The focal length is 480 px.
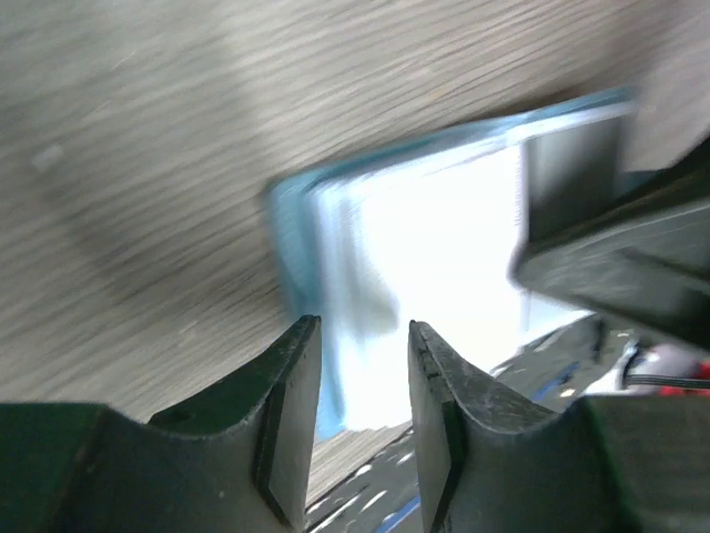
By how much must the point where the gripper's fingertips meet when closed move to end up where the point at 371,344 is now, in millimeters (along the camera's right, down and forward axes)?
(3, 8, 17)

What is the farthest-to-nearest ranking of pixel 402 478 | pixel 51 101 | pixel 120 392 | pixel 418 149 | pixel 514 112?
1. pixel 402 478
2. pixel 514 112
3. pixel 418 149
4. pixel 120 392
5. pixel 51 101

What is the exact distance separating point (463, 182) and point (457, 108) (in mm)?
25

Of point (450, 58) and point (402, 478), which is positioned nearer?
point (450, 58)

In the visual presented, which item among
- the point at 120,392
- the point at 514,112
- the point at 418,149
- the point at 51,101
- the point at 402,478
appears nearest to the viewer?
the point at 51,101

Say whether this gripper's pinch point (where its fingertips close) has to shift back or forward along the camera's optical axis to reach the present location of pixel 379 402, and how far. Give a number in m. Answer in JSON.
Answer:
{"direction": "forward", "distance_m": 0.029}

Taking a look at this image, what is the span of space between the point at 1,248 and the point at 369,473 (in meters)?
0.181

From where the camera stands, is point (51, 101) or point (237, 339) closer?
point (51, 101)

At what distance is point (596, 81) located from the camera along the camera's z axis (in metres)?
0.196

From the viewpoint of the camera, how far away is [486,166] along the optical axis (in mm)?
154

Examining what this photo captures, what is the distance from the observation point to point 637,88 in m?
0.217

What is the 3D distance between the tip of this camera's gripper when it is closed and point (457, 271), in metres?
0.044

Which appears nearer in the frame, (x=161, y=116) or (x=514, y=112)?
(x=161, y=116)

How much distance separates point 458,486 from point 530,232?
13.2 centimetres

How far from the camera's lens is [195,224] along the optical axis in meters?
0.123

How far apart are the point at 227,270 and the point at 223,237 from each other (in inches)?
0.41

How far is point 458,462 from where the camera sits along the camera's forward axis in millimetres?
66

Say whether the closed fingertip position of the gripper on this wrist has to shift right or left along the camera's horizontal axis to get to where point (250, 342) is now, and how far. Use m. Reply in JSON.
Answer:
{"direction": "left", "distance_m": 0.035}

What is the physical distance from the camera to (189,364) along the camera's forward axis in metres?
0.140

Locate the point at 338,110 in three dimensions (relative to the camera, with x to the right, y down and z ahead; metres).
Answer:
(-0.004, -0.043, 0.133)

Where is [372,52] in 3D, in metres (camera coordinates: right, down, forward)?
(0.005, -0.058, 0.131)

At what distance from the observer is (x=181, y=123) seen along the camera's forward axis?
0.111m

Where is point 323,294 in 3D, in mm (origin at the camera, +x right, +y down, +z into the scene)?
(-10, 9, 153)

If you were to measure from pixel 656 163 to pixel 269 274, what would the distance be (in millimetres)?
236

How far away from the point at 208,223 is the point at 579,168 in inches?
5.45

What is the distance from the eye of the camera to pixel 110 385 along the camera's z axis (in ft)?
0.422

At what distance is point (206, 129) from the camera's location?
0.376 feet
